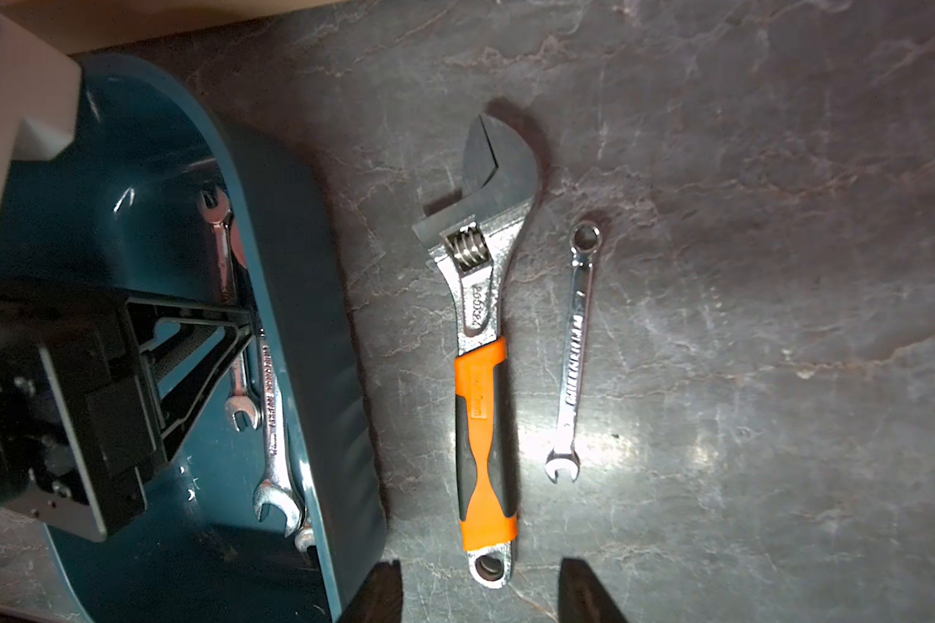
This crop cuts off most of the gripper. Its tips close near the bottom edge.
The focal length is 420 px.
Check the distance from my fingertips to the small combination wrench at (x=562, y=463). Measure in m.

0.108m

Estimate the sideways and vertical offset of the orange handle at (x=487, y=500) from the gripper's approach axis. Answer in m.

0.005m to the right / 0.058m down

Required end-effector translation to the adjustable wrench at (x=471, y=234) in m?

0.003m to the left / 0.051m up / 0.111m forward

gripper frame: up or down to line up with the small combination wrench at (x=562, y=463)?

down

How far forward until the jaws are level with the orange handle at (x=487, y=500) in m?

0.084m

